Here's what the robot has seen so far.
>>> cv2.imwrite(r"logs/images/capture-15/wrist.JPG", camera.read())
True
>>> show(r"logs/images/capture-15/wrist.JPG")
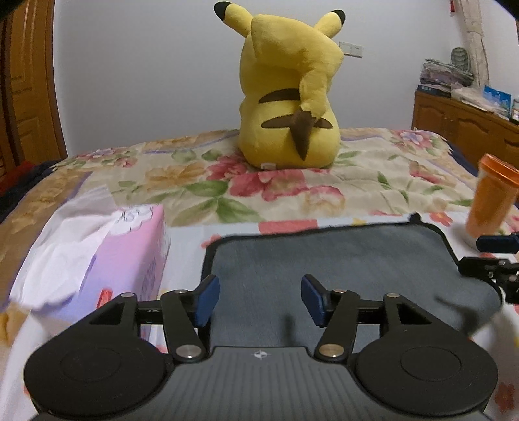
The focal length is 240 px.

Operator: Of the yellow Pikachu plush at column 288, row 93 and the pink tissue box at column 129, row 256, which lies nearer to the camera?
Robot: the pink tissue box
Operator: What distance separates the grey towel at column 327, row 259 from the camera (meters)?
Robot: 0.244 metres
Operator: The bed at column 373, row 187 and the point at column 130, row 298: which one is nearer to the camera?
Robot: the point at column 130, row 298
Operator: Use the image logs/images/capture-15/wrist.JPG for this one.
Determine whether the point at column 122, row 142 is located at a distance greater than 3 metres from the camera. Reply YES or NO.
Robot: NO
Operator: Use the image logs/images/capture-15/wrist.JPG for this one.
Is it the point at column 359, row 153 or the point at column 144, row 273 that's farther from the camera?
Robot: the point at column 359, row 153
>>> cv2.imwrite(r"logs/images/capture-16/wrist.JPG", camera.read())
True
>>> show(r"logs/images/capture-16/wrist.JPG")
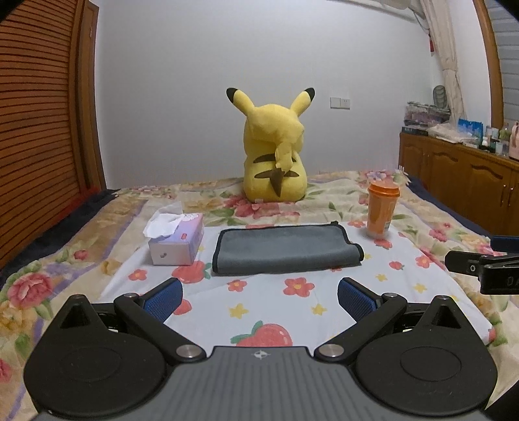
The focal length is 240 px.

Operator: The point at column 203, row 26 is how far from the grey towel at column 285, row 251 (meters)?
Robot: 1.850 metres
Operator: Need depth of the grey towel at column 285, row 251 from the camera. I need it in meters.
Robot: 0.502 metres
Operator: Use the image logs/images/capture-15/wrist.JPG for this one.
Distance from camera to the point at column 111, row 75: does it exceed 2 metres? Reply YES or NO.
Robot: NO
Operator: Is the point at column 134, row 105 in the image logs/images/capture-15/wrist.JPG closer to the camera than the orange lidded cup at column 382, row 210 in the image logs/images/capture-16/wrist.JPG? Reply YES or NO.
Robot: NO
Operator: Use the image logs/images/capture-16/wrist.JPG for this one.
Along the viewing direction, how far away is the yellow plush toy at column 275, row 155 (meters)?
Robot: 0.794 metres
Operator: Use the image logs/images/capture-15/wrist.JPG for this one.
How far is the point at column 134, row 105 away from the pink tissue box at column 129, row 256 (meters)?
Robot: 1.477 metres
